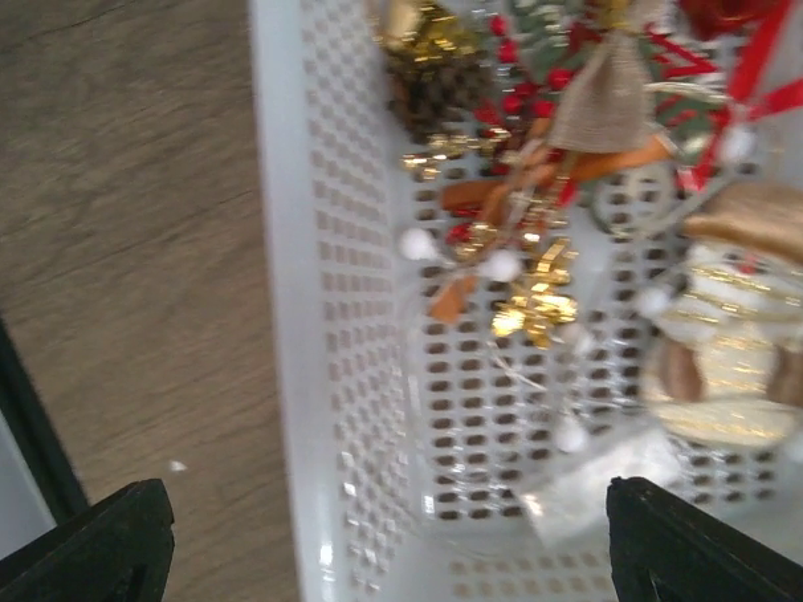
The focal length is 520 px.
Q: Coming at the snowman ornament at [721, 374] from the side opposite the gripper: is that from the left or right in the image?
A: Right
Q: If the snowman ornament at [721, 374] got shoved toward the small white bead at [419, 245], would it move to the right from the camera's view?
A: No
